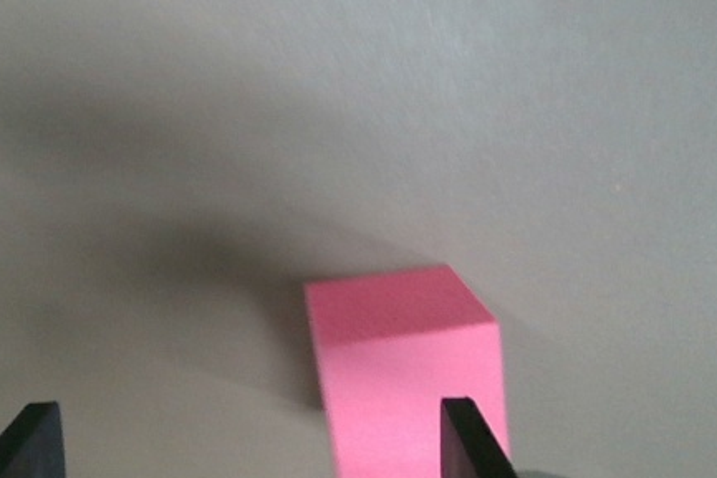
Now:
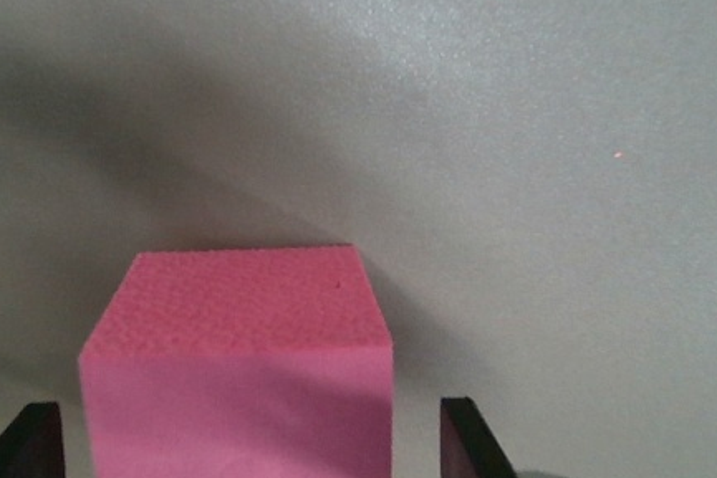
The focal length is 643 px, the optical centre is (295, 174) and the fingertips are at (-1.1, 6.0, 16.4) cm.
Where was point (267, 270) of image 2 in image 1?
[399, 285]
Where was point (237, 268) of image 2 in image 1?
[380, 287]
